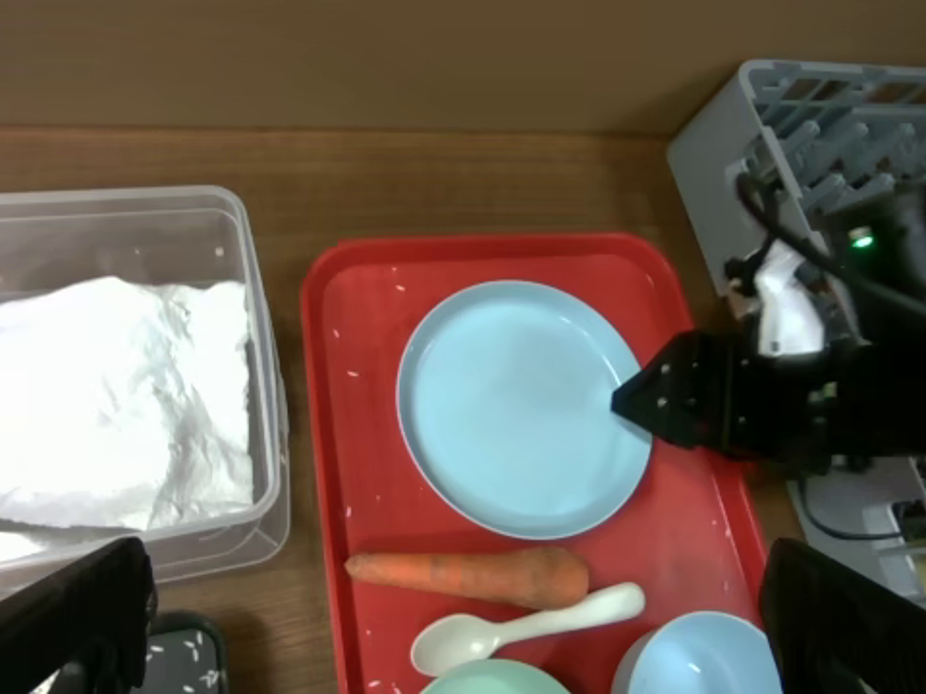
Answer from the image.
Could you estimate how far the carrot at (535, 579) is from the fingertips of the gripper? The gap between the jaw tips and the carrot is about 29.7 centimeters.
With depth held fixed, what translation aligns the gripper with the light-blue bowl at (707, 656)? Aligning the claw with the light-blue bowl at (707, 656) in the gripper's own frame takes 15.7 centimeters right and 28.0 centimeters down.
What is the Euclidean distance from the gripper fingertips to the white spoon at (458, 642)? From the end effector fingertips to the white spoon it is 30.8 centimeters.
